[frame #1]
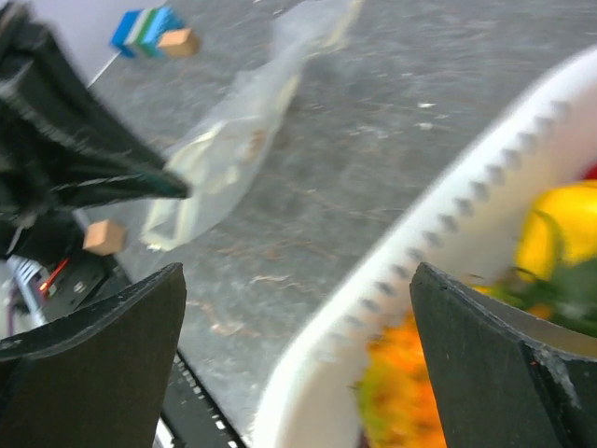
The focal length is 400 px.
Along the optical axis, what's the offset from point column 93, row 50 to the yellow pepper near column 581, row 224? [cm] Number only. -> -47.9
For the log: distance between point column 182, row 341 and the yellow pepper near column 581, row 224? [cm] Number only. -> 35.7
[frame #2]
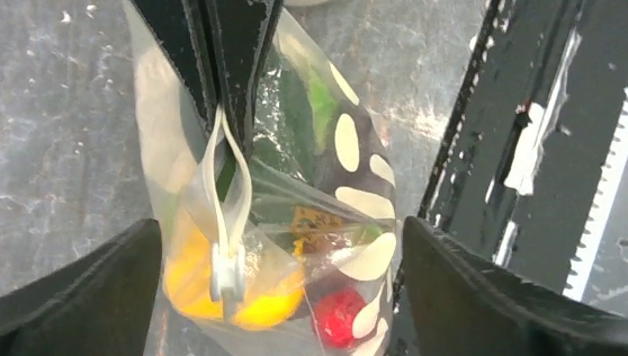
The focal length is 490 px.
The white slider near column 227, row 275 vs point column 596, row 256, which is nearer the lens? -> white slider near column 227, row 275
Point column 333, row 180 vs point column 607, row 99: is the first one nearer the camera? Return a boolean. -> True
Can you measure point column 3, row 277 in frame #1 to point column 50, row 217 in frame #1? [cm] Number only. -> 15.4
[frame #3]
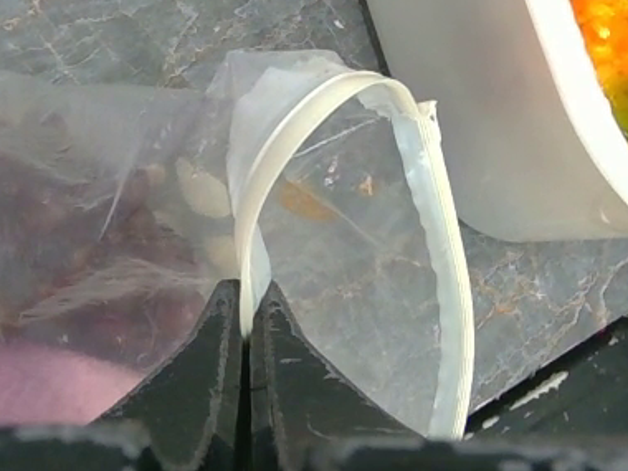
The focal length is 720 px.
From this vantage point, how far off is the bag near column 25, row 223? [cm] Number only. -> 29.1
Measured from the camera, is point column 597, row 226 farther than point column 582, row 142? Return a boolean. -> True
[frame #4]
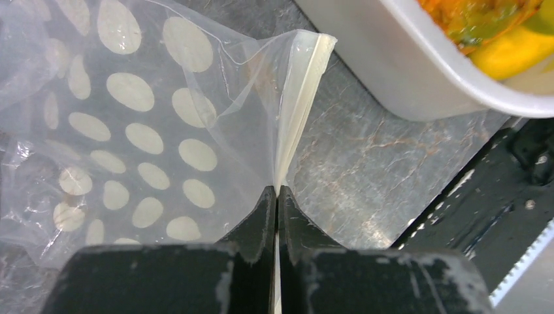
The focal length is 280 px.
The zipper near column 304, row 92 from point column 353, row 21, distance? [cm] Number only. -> 14.0
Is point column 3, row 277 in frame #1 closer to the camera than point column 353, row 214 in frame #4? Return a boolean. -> False
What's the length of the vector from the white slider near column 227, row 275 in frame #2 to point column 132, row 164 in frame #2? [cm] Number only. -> 30.1
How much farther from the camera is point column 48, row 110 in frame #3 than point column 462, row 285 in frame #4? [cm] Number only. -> 28.3
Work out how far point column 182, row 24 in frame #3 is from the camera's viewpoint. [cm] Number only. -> 35.2
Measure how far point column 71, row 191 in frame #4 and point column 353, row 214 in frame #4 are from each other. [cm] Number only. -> 28.6
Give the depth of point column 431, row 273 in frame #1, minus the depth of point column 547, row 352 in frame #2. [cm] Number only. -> 6.1
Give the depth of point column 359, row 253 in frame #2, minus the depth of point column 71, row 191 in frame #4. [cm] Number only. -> -6.7
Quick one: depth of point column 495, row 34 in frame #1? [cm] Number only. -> 39.8
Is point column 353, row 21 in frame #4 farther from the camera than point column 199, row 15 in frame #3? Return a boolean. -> False
